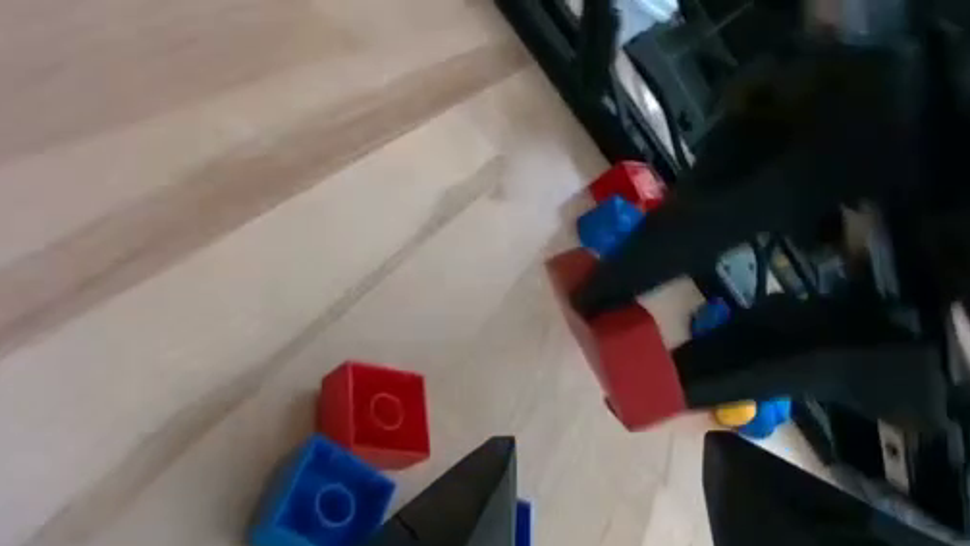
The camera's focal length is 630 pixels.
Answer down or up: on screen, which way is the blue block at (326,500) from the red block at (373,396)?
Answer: Down.
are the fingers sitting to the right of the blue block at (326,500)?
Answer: Yes.
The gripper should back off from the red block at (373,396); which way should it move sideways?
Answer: Right.
